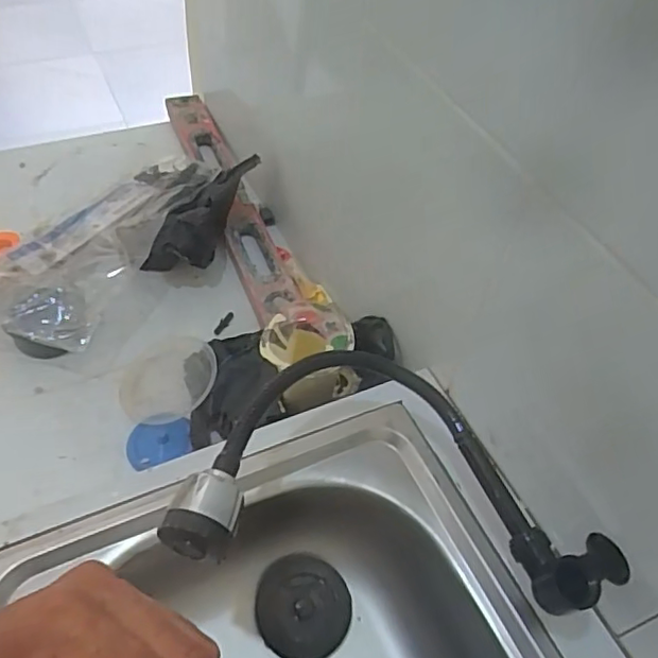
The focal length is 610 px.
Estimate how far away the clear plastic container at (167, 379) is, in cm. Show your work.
Opposite edges: (120, 379), (215, 379)
Real span ≈ 11.5 cm
Span in pixels = 215 − 120 = 95 px
Distance from the camera = focal length × real span / span in pixels = 610 × 11.5 / 95 = 73.8 cm
